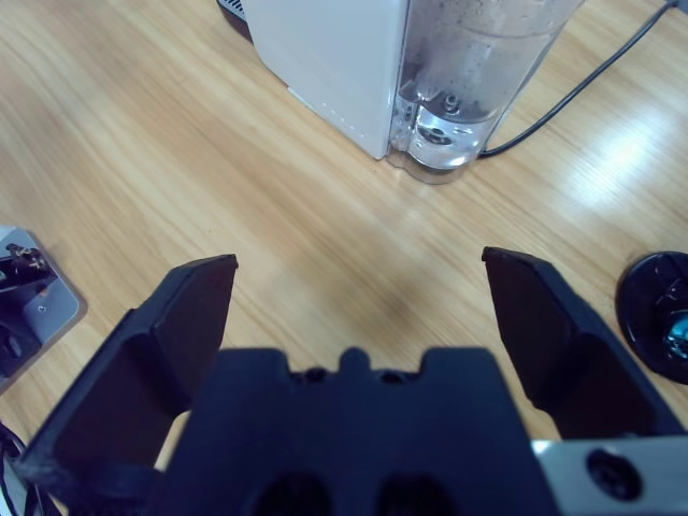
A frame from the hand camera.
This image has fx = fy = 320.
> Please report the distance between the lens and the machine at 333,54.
23.1 cm
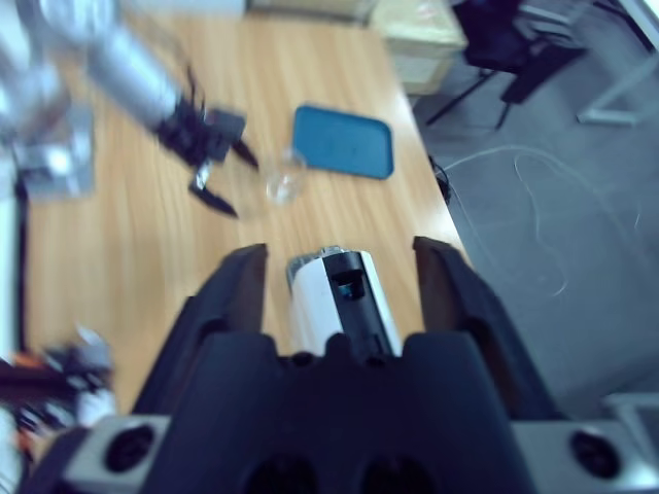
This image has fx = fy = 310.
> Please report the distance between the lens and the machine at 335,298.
34.7 cm
